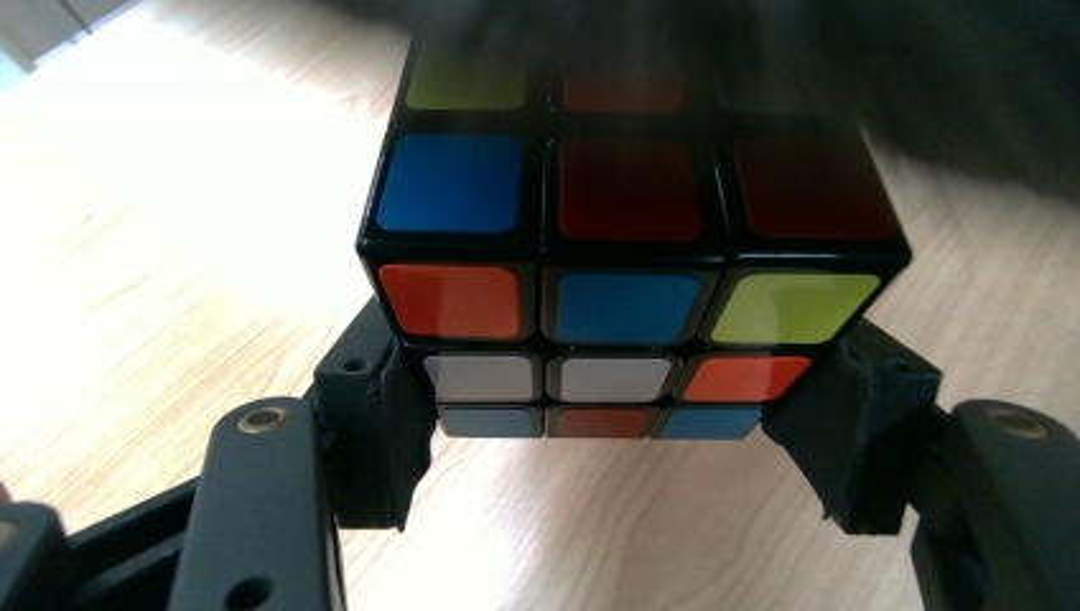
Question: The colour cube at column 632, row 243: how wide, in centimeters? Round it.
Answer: 6 centimeters.

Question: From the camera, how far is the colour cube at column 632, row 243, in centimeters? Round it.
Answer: 6 centimeters.

